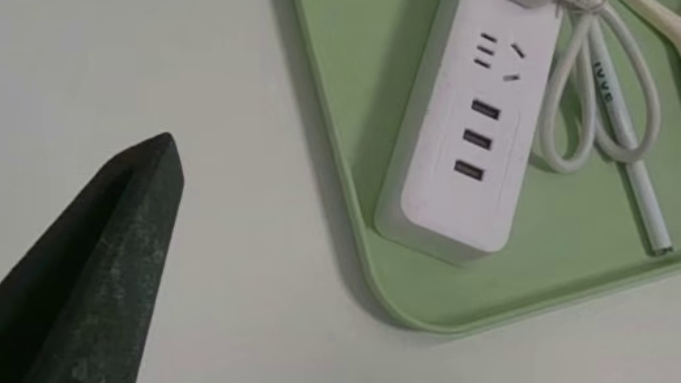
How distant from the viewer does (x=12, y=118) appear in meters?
0.319

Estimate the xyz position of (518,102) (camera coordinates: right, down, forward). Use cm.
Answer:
(7.5, -3.7, 34.7)

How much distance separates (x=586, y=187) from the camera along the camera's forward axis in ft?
1.257

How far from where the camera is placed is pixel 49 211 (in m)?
0.315

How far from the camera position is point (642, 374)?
37.0 cm

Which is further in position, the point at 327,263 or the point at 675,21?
the point at 675,21

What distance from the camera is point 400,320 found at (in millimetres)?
343

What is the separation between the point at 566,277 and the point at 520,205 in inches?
1.50

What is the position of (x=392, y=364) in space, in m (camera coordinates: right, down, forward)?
(0.022, 0.069, 0.338)

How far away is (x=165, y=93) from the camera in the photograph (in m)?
0.338

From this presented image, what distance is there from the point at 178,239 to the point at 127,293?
0.223 metres

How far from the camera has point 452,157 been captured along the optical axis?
332 mm

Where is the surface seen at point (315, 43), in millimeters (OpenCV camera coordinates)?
(-9, -61, 352)

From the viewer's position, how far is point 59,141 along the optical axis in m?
0.322

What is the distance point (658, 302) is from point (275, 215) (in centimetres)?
18.5

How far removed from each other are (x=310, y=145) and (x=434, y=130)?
53mm

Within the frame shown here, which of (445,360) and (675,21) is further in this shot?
(675,21)

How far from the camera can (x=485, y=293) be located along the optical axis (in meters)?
0.355

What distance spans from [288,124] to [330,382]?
105 mm

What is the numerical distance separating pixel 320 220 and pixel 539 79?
11.0 cm
